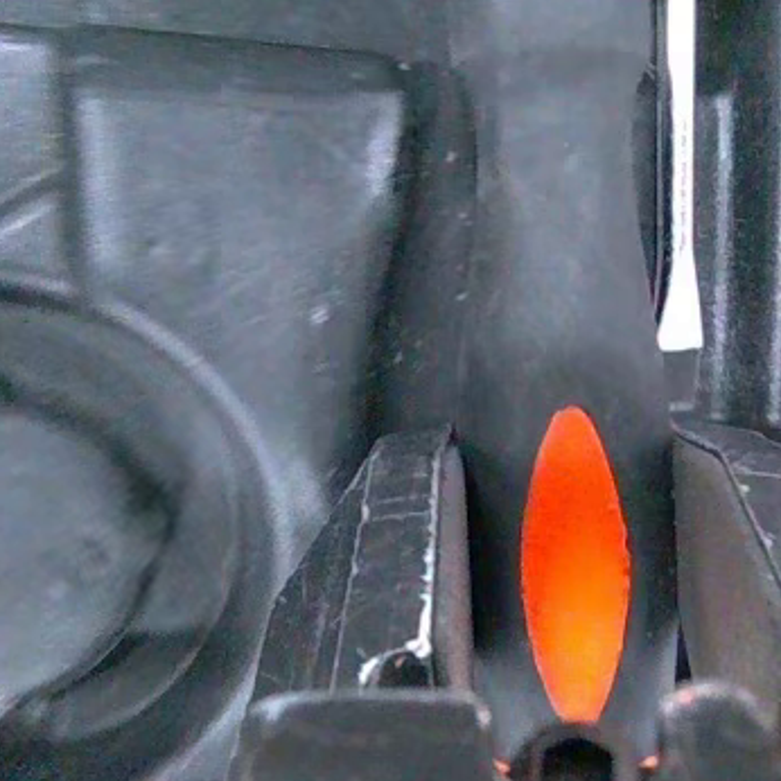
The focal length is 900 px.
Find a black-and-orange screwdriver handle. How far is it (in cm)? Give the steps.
Position in the image: (565, 319)
Edges: (458, 389), (663, 379)
Size in pixels = √((663 - 458)² + (389 - 379)²) = 205 px
Real size ≈ 2.3 cm
Depth = focal length × real size / size in pixels = 900 × 2.3 / 205 = 10.1 cm
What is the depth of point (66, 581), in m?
0.083
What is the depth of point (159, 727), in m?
0.087
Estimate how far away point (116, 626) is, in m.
0.085
